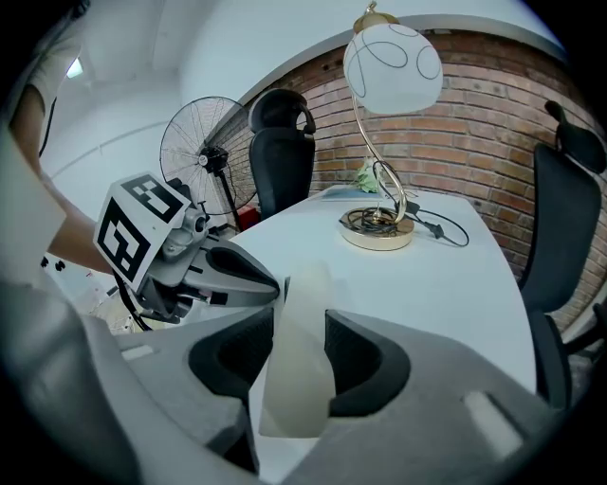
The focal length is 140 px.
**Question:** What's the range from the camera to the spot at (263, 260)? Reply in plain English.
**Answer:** Estimated at 27.3 cm.

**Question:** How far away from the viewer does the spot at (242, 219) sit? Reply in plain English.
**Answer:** The spot at (242, 219) sits about 130.6 cm away.

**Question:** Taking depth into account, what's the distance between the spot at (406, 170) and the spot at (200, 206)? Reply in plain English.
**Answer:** Looks like 266.5 cm.

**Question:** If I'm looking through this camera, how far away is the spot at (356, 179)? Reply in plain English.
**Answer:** The camera is 68.7 cm from the spot at (356, 179).

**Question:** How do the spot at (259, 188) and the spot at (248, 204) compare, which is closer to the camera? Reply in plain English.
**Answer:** Closer: the spot at (259, 188)

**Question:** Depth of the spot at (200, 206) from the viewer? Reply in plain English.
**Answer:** About 208.3 cm.

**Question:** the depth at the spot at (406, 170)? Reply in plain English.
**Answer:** Depth: 51.4 cm.

